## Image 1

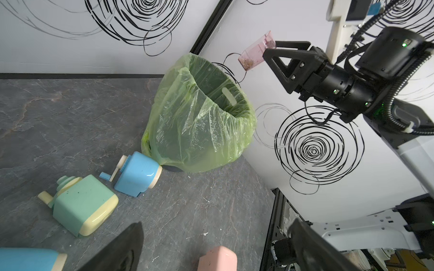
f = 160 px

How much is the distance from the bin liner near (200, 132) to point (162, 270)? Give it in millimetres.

265 millimeters.

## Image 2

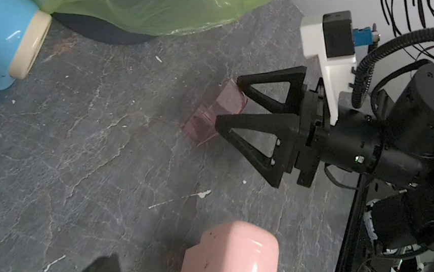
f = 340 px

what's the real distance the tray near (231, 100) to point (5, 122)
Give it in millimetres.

214 millimeters.

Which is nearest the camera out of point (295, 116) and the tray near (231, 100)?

Point (295, 116).

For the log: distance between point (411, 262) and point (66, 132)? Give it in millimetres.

509 millimeters.

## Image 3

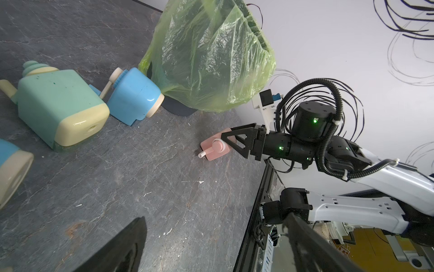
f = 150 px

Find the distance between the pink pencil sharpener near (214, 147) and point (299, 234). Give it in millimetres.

310 millimeters.

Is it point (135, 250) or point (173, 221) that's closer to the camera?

Point (135, 250).

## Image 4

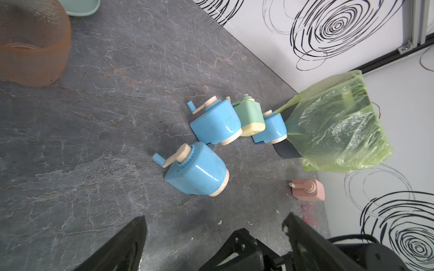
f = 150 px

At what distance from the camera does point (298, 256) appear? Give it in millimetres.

83 millimeters.

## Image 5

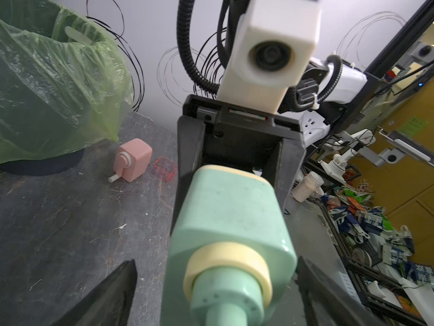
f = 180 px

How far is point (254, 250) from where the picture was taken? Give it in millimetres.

73 millimeters.

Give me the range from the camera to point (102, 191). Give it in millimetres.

391 millimeters.

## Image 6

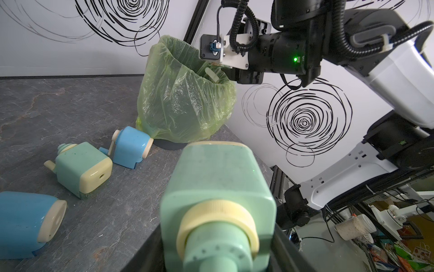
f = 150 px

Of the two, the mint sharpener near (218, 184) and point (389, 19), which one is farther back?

Point (389, 19).

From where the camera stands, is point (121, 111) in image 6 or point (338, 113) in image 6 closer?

Point (121, 111) in image 6.

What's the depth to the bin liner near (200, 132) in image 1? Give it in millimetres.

293 millimeters.

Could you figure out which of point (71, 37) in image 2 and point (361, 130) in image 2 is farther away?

Point (71, 37) in image 2.

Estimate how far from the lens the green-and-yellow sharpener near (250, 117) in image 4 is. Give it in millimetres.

320 millimeters.

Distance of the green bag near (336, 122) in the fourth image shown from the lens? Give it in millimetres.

327 millimeters.

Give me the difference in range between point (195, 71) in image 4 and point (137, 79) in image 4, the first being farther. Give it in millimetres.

94 millimeters.

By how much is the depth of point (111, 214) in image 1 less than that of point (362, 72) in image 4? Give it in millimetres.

390 millimeters.

